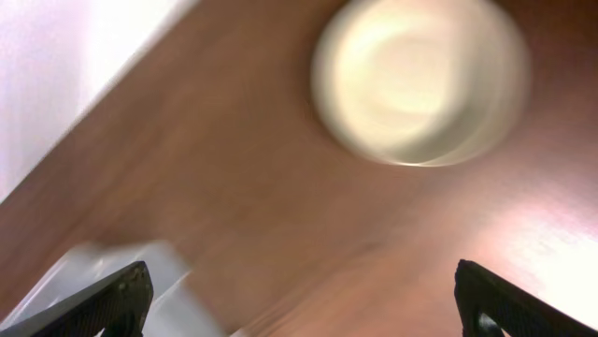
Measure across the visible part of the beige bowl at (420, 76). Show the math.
Physical size ~ 26.0 cm
Opposite edges: (312, 82), (527, 82)
Apparent size = 527 - 312 = 215 px
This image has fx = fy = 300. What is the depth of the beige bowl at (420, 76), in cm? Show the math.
Distance = focal length * physical size / apparent size = 300 * 26.0 / 215 = 36.3 cm
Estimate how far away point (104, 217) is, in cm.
44.5
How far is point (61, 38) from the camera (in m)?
0.34
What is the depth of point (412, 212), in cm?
38.0
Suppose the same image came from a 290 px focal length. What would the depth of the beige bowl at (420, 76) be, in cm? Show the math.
Distance = focal length * physical size / apparent size = 290 * 26.0 / 215 = 35.1 cm
